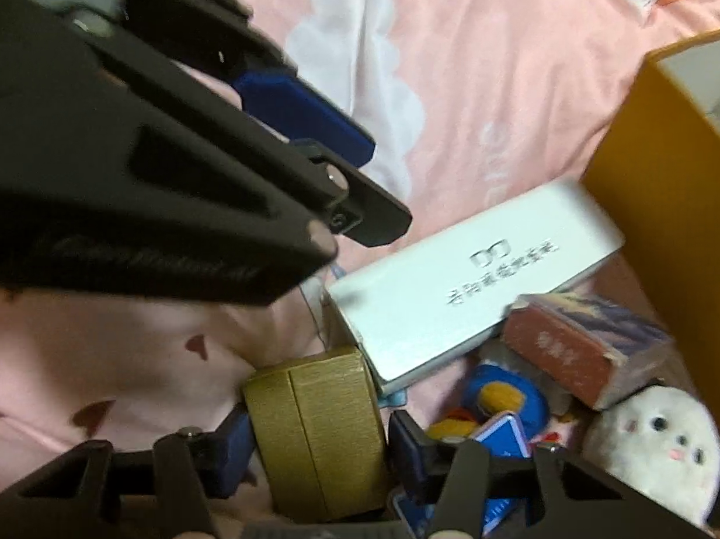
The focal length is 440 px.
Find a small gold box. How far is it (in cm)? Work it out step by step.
Pixel: (313, 409)
Edges: (261, 454), (380, 422)
Apparent size = sqrt((380 - 261)^2 + (454 - 422)^2) = 123 px
True size ≈ 3.8 cm
Depth = focal length * true size / apparent size = 440 * 3.8 / 123 = 13.6 cm
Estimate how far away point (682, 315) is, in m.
0.177
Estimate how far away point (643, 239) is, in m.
0.187
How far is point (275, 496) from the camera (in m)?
0.127
